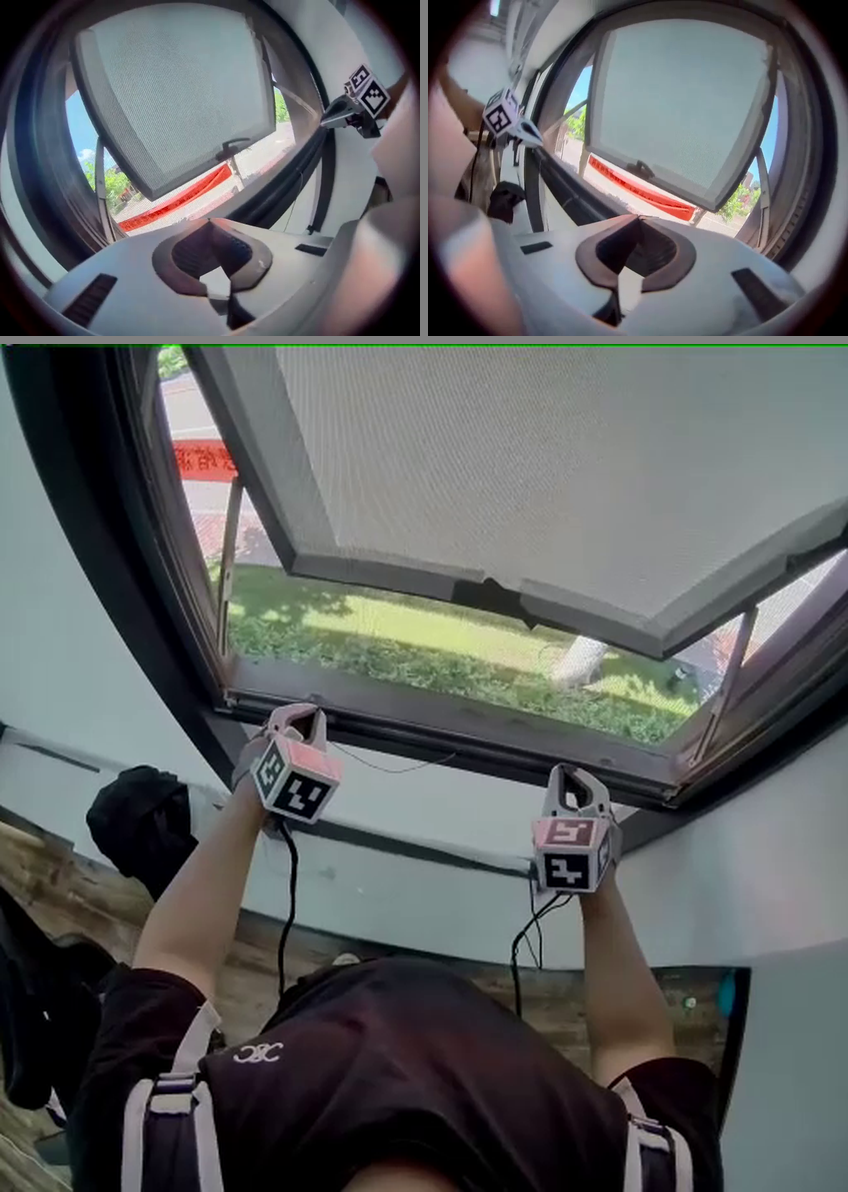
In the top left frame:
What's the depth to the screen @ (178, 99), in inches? 11.9 inches.
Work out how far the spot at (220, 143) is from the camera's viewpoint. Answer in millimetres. 457 millimetres.
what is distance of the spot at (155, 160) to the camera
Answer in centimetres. 35.7 centimetres.
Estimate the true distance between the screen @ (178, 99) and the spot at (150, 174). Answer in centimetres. 30.5 centimetres.
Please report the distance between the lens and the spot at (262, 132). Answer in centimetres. 54.4 centimetres.
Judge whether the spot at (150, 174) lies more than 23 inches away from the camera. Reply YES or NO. NO.
